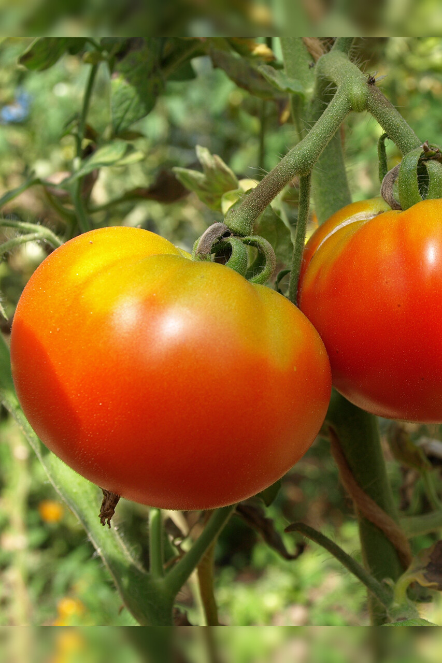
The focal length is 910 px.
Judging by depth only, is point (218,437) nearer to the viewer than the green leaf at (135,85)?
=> Yes.
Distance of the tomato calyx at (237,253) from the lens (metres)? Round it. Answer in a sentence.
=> The camera sees the tomato calyx at (237,253) at a depth of 0.24 metres.
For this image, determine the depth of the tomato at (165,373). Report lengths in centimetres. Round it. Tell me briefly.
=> The depth of the tomato at (165,373) is 22 centimetres.
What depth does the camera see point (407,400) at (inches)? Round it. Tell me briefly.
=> Measured from the camera, point (407,400) is 10 inches away.
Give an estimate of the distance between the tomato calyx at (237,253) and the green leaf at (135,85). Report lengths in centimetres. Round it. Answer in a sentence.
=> The segment joining the tomato calyx at (237,253) and the green leaf at (135,85) has a length of 13 centimetres.
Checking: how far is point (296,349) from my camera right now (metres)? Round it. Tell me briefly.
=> The distance between the lens and point (296,349) is 0.23 metres.
